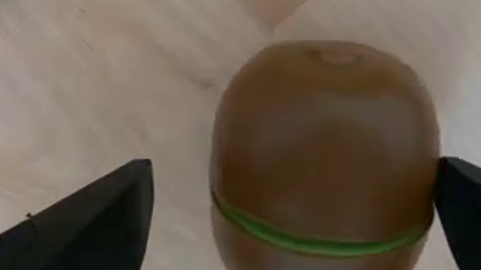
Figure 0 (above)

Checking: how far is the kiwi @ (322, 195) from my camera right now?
10.4cm

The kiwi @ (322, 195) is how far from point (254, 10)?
5.8cm

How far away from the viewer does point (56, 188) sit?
15.8cm

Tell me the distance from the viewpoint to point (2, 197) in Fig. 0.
16.0cm

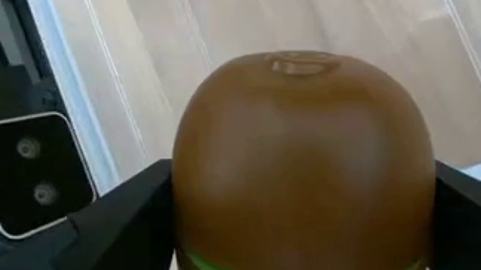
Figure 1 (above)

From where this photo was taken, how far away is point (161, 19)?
18.3cm

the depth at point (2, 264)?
6.4cm

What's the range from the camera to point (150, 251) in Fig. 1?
8.7cm

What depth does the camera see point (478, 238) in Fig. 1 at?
8.0cm

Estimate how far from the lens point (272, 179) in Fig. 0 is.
10.6cm

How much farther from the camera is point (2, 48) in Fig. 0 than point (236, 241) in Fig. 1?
5.6cm

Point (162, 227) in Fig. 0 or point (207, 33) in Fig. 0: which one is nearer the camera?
point (207, 33) in Fig. 0

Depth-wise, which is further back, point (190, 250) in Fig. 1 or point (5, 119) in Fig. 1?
point (5, 119) in Fig. 1

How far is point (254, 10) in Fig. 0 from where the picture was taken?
13.4cm

